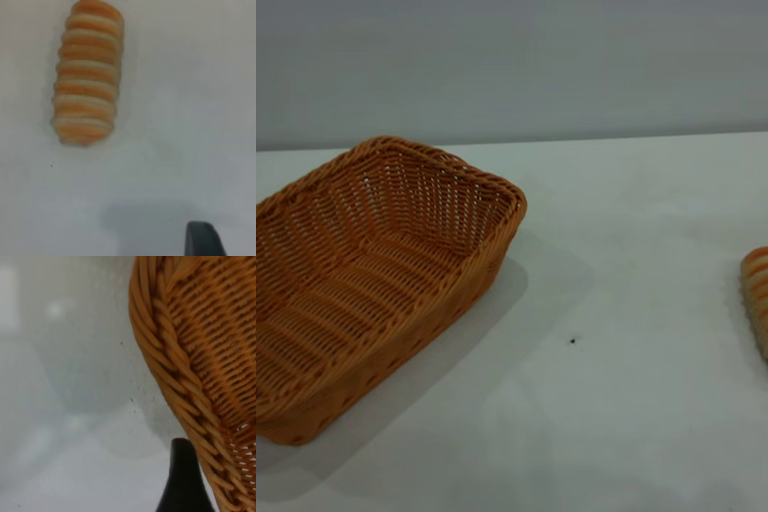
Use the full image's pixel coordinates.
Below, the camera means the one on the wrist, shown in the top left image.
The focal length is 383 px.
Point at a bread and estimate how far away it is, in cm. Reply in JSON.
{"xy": [88, 72], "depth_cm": 36.3}
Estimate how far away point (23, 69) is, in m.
0.401
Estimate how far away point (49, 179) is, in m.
0.384
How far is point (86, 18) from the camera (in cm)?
37.2
